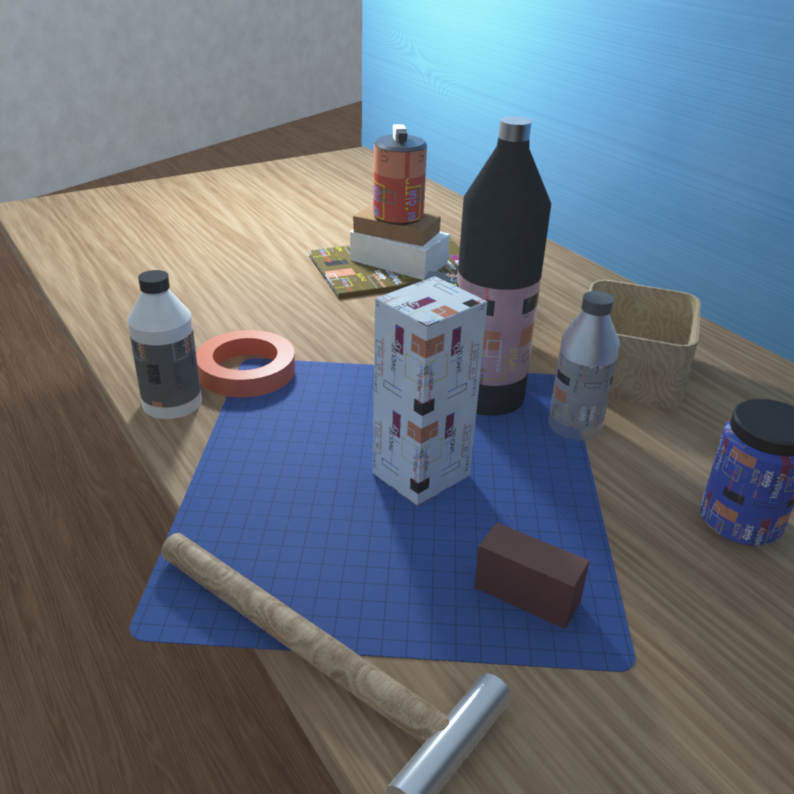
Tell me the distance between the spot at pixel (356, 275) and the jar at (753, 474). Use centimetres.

Looks like 65.6 cm.

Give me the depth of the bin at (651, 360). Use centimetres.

It's 89.7 cm away.

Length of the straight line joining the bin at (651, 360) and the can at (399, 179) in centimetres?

Around 43.8 cm.

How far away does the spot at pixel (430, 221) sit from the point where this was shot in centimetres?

Its depth is about 117.0 cm.

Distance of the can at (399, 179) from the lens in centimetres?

It's 111.4 cm away.

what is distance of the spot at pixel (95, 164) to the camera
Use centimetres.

Depth: 330.7 cm.

